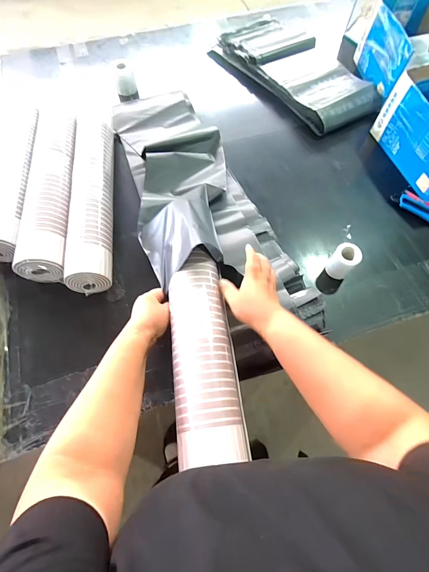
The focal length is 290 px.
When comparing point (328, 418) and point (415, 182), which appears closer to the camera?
point (328, 418)

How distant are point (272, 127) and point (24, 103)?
0.680 meters

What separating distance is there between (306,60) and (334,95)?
1.626 ft

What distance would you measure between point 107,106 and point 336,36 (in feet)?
3.096

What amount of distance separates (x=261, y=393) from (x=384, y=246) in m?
0.913

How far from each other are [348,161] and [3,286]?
35.08 inches

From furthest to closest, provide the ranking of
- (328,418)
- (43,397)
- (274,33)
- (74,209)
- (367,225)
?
(274,33), (367,225), (74,209), (43,397), (328,418)

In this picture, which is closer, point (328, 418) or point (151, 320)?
point (328, 418)

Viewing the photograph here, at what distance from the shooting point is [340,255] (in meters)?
0.572

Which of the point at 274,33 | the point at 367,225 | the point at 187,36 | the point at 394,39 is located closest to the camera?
the point at 367,225

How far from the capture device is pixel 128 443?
36.4 centimetres

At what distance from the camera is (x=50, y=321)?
580mm

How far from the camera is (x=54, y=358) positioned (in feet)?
1.817

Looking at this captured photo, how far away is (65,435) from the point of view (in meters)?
0.332

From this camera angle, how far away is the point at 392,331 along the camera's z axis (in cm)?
181.4

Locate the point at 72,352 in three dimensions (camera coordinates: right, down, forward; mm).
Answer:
(-278, 131, 561)

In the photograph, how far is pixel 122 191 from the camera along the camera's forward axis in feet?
2.490

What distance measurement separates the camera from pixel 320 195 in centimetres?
72.8

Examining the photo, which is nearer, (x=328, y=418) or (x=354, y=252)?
(x=328, y=418)

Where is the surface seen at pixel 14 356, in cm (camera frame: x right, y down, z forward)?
(-38.8, 13.7, 55.7)

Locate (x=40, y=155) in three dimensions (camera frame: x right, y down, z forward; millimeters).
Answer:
(-402, -302, 664)

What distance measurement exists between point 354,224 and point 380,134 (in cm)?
32.5

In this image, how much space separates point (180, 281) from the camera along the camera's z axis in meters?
0.498
